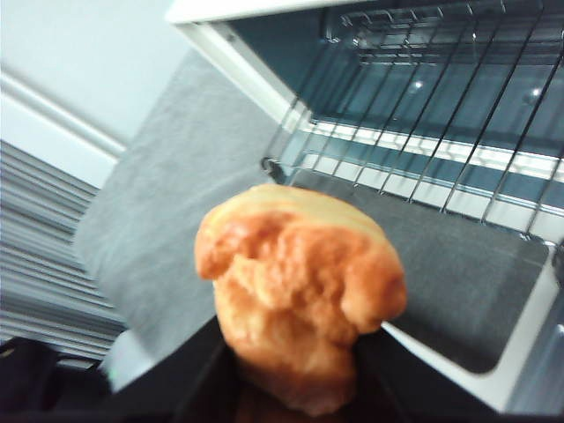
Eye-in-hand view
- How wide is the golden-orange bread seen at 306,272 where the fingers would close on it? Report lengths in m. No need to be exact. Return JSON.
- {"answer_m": 0.04}
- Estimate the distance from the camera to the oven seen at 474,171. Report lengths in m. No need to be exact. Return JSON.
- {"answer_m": 0.30}
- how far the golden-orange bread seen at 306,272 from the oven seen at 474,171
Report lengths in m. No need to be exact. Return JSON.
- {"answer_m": 0.26}
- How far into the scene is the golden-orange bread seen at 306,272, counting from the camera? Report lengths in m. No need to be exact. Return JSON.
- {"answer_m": 0.08}
